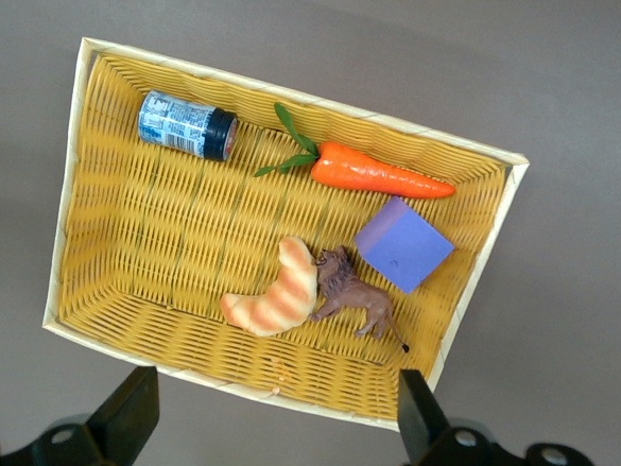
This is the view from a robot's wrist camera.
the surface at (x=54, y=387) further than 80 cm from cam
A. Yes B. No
B. No

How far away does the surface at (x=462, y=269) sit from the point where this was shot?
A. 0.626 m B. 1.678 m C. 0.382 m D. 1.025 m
C. 0.382 m

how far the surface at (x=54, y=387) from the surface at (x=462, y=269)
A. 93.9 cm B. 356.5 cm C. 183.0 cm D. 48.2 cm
D. 48.2 cm

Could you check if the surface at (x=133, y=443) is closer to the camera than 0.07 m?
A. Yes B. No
B. No

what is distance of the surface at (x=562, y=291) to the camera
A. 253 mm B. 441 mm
B. 441 mm

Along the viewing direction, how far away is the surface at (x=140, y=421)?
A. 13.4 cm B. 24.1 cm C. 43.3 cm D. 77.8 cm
A. 13.4 cm

